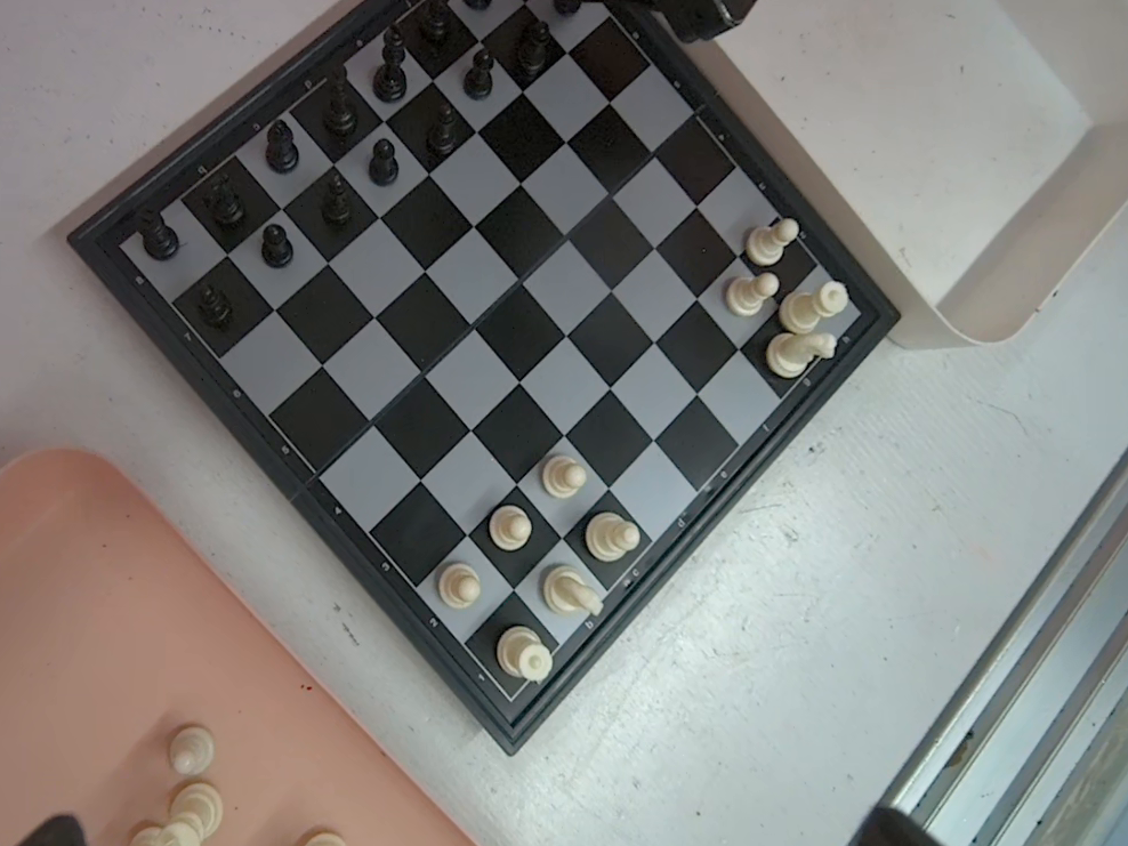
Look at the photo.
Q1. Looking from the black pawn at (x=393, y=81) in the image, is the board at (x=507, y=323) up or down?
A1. down

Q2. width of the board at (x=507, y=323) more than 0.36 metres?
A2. no

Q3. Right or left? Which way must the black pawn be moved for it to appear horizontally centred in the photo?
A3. right

